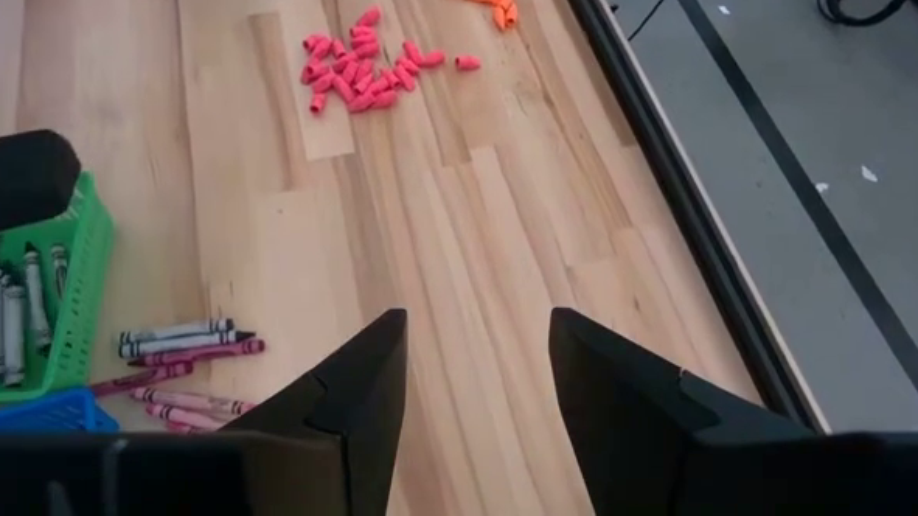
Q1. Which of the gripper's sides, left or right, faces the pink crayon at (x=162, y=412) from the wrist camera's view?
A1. left

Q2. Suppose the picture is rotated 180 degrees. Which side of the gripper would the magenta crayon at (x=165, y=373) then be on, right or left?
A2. right

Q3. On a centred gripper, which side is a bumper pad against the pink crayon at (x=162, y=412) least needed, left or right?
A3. right

